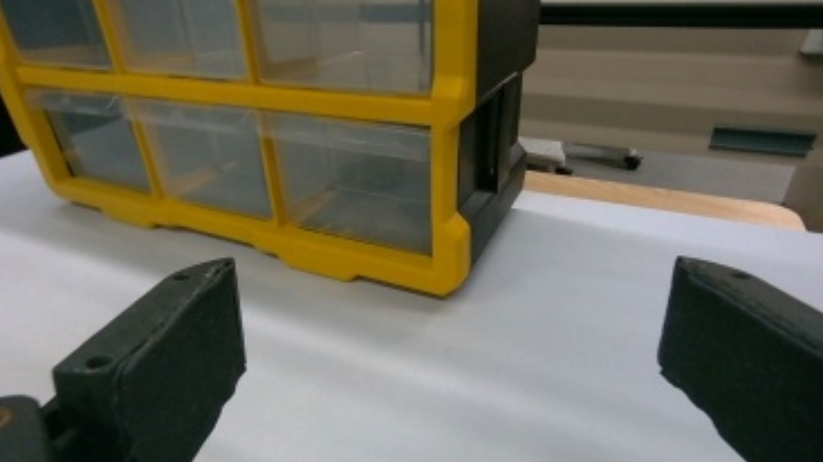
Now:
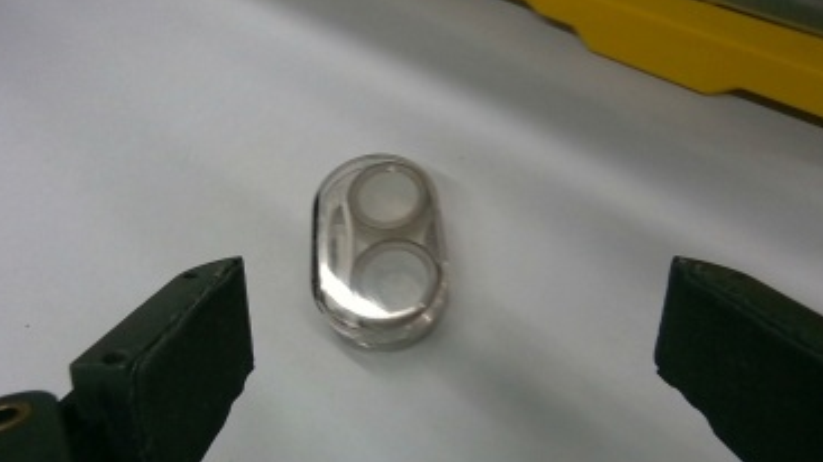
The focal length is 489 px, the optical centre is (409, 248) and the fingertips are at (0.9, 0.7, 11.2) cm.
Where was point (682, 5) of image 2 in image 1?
[328, 239]
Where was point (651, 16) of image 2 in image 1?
[308, 244]
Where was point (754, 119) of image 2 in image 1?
[369, 290]
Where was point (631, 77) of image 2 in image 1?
[309, 277]
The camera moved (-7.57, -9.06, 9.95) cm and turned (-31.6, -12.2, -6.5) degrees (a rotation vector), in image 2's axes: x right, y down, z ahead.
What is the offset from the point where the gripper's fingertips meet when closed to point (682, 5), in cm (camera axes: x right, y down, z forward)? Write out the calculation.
Same point in image 1: (328, 239)
Lens distortion: small
Without the rotation = (328, 239) rotated by (31.6, 12.2, 6.5) degrees = (450, -69)
Shift in x = 450 − 682 = -232 px
Pixels from centre = 450 − 409 = 41 px
Depth = (focal length × move right − pixels from centre × move ahead) ÷ shift = (489 × (-7.57) − 41 × 9.95) ÷ (-232) = (-3701.73 − 407.95) ÷ (-232) = -4109.68 ÷ (-232) = 17.7 cm
Right of the camera ≈ 10.0 cm
Down from the camera ≈ -8.9 cm
Offset = (right, down, depth) − fingertips = (10.0, -8.9, 17.7) − (0.9, 0.7, 11.2) = (9.1, -9.6, 6.5) cm
Would closing now pinch that exact spot? no
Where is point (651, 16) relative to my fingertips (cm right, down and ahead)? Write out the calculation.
Same point in image 1: (308, 244)
Lens distortion: small
Without the rotation = (308, 244) rotated by (31.6, 12.2, 6.5) degrees = (426, -63)
Shift in x = 426 − 651 = -225 px
Pixels from centre = 426 − 409 = 17 px
Depth = (focal length × move right − pixels from centre × move ahead) ÷ shift = (489 × (-7.57) − 17 × 9.95) ÷ (-225) = (-3701.73 − 169.15) ÷ (-225) = -3870.88 ÷ (-225) = 17.2 cm
Right of the camera = (x − centre x) × depth ÷ focal length = (651 − 409) × 17.2 ÷ 489 = 8.5 cm
Down from the camera = (y − centre y) × depth ÷ focal length = (16 − 248) × 17.2 ÷ 489 = -8.2 cm
Offset = (right, down, depth) − fingertips = (8.5, -8.2, 17.2) − (0.9, 0.7, 11.2) = (7.6, -8.9, 6.0) cm
Would closing now pinch that exact spot? no
